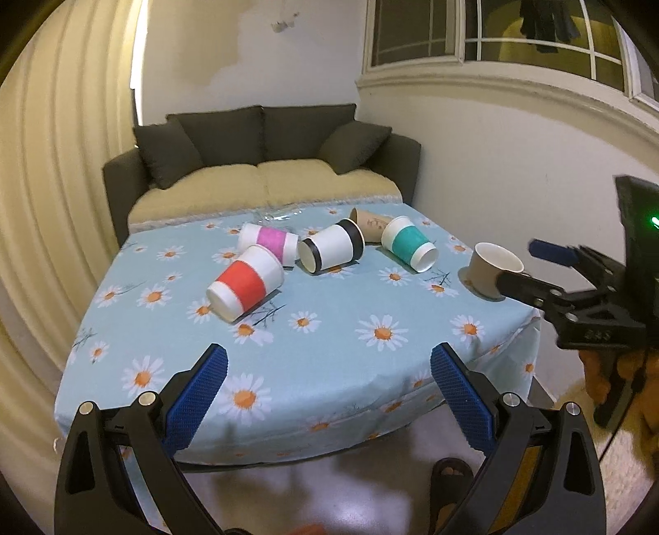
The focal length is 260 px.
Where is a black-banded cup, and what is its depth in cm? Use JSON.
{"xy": [331, 246], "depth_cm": 39.5}
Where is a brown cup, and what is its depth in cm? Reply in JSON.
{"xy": [370, 224], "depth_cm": 47.4}
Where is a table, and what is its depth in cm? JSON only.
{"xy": [312, 370], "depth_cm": 26.5}
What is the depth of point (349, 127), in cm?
113.5
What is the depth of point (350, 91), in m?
1.33
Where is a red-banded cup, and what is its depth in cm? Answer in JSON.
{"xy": [246, 282], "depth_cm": 30.2}
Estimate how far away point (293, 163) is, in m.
1.19
